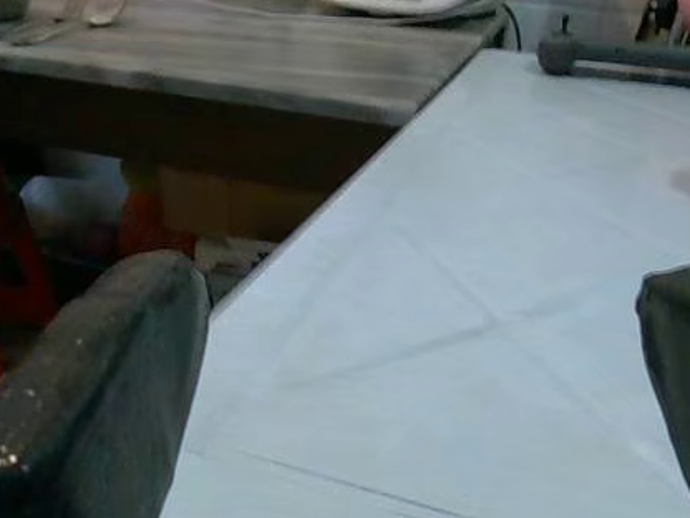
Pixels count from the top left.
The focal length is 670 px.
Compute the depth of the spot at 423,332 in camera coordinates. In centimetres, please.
22.5 centimetres

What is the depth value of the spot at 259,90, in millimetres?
554 millimetres

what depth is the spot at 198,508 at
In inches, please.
6.0 inches

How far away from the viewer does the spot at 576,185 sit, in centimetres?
37.5 centimetres

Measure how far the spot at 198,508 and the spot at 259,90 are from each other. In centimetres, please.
44.8 centimetres

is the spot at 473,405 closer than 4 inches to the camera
No

